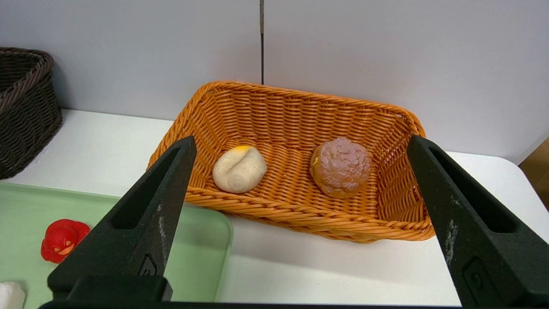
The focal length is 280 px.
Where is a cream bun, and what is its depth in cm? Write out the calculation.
Location: (239, 168)
Opposite edges: (218, 186), (260, 153)
Size in the image = √((260 - 218)² + (186 - 153)²) = 53 px
Actual size ≈ 6.5 cm
Depth = focal length × actual size / size in the image = 280 × 6.5 / 53 = 34.3 cm
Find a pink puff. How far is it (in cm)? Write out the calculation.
Location: (341, 166)
Opposite edges: (335, 197), (345, 137)
Size in the image = √((345 - 335)² + (197 - 137)²) = 61 px
Actual size ≈ 7.6 cm
Depth = focal length × actual size / size in the image = 280 × 7.6 / 61 = 34.9 cm
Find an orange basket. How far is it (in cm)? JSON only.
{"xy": [300, 219], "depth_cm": 25.7}
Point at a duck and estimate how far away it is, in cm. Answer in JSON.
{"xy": [61, 240], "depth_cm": 28.1}
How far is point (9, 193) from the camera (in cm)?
36.3
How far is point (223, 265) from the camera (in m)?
0.308
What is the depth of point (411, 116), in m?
0.354
